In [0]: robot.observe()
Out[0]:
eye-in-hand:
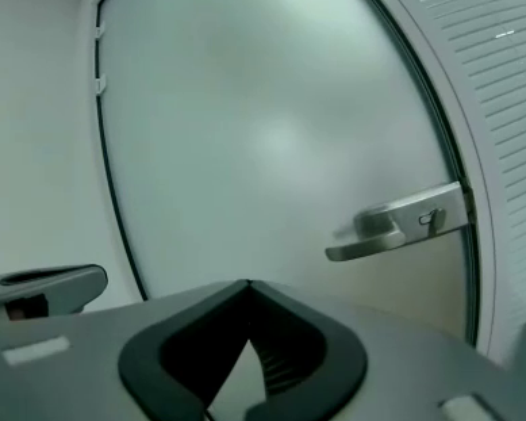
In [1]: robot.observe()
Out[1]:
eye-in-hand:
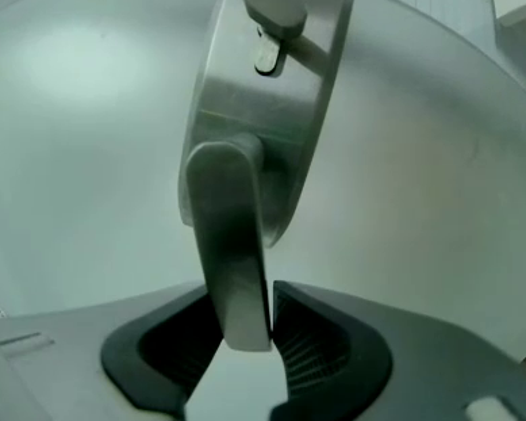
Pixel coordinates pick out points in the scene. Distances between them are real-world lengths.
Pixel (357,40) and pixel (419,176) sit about 160 millimeters from each other.
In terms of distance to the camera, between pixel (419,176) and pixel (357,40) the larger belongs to pixel (419,176).
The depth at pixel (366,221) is 214 millimeters.
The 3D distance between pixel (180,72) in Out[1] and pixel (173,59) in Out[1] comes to 17 millimeters.
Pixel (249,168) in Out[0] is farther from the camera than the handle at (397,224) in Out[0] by 106 millimeters.
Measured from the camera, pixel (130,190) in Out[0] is 574 millimeters away.
